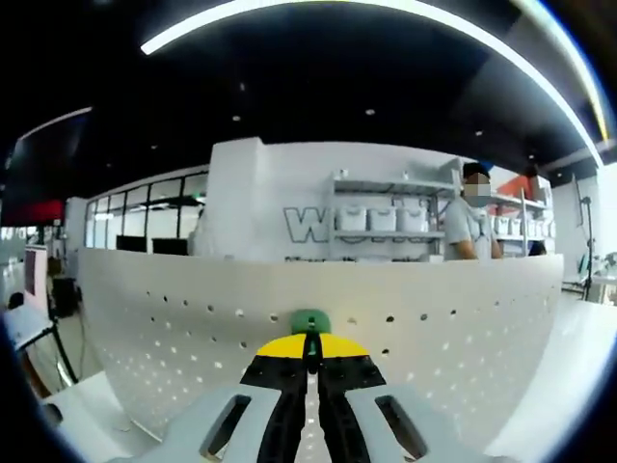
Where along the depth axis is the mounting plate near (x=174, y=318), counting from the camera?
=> 13.7 cm
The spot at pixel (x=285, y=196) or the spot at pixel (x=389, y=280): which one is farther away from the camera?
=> the spot at pixel (x=285, y=196)
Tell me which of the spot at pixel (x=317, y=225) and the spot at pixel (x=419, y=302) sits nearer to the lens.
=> the spot at pixel (x=419, y=302)
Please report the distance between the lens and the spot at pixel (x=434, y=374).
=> 11.6 cm
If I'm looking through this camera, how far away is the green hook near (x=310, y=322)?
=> 12.3 cm
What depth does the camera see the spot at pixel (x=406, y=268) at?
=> 12.2 cm
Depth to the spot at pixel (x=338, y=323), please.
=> 12.5 cm
